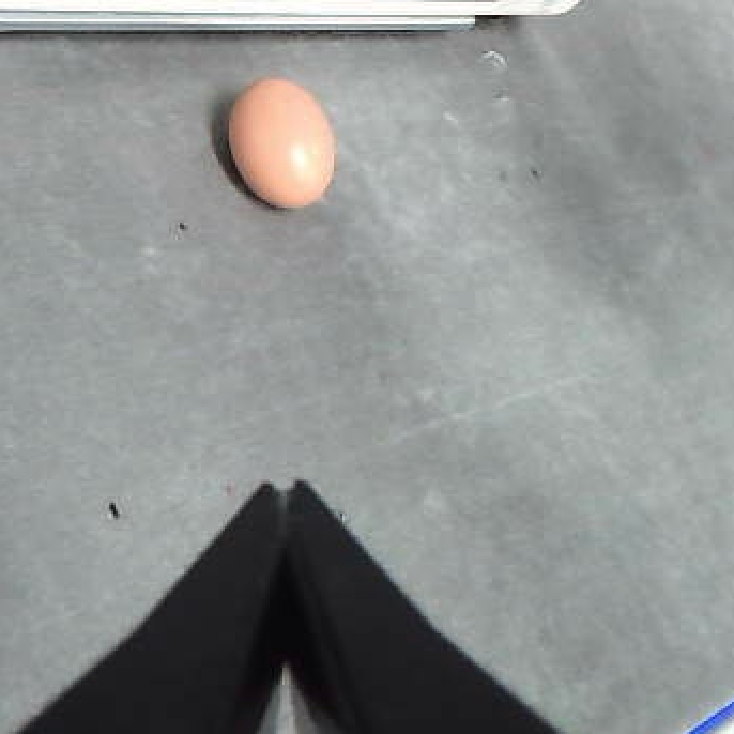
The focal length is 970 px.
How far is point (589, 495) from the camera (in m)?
0.424
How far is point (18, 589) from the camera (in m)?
0.300
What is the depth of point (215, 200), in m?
0.411
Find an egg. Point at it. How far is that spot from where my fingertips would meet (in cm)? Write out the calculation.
Where the fingertips would meet: at (293, 508), depth ≈ 12.3 cm
Egg: at (281, 140), depth ≈ 40.1 cm
Ahead = object depth − fingertip depth = 40.1 − 12.3 = 27.8 cm
Right of the fingertips ≈ -0.3 cm
Down from the fingertips ≈ -8.6 cm
Straight-line distance = √(ahead² + right² + down²) = √(27.8² + (-0.3)² + (-8.6)²) = 29.1 cm
